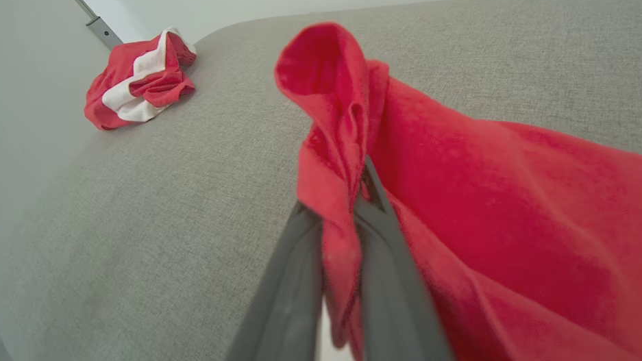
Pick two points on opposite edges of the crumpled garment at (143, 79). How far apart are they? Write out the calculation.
Physical size ~ 14.8 cm
Opposite edges: (85, 99), (192, 63)
Apparent size = sqrt((192 - 85)**2 + (99 - 63)**2) = 113 px
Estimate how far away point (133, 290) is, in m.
0.235
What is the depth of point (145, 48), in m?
0.440
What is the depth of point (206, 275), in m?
0.216
